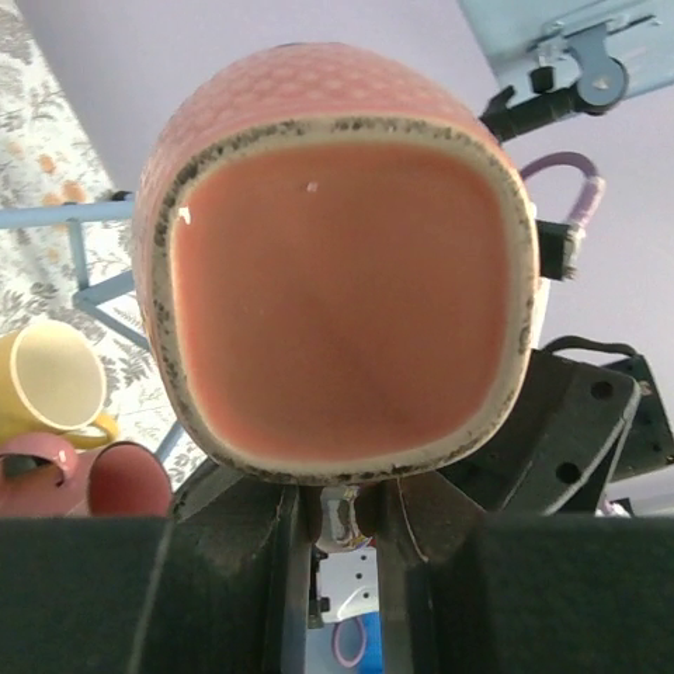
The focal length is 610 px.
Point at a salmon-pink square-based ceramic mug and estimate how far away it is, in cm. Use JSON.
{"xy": [334, 225], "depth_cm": 7.8}
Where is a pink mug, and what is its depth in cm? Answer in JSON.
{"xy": [79, 492], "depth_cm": 39.9}
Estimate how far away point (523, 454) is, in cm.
20.8
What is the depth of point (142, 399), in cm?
65.1
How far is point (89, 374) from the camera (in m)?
0.463
